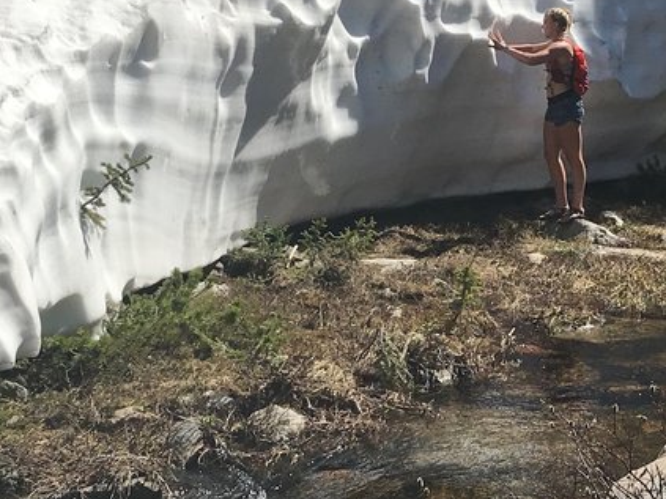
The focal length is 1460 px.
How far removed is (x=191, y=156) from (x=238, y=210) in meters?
0.87

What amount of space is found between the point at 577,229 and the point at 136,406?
4.89 metres

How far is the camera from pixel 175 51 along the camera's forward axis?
9549mm

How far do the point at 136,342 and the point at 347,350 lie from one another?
4.08 ft

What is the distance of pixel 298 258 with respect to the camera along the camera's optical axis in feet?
34.7

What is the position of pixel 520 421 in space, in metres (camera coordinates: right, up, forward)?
(1.02, -0.93, 7.93)

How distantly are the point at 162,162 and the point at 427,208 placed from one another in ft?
10.8

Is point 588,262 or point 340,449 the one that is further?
point 588,262

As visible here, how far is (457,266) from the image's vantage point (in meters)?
10.8

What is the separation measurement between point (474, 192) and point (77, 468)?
5973mm

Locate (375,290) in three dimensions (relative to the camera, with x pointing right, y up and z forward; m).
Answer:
(0.29, -0.28, 10.08)

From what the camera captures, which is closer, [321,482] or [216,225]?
[321,482]

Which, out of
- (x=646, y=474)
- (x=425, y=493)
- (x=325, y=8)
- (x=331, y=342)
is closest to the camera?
(x=646, y=474)

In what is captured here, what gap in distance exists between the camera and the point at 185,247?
994 cm

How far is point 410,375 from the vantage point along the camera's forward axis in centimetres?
854

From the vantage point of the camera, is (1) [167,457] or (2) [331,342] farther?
(2) [331,342]

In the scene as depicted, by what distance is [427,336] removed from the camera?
355 inches

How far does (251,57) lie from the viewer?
33.5 feet

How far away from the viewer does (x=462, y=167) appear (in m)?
12.3

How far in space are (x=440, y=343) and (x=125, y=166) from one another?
2.26 metres

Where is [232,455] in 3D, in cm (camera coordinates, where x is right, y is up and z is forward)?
(-52, -106, 763)

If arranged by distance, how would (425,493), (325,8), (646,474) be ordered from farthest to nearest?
(325,8), (425,493), (646,474)

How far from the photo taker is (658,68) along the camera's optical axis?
12639 mm
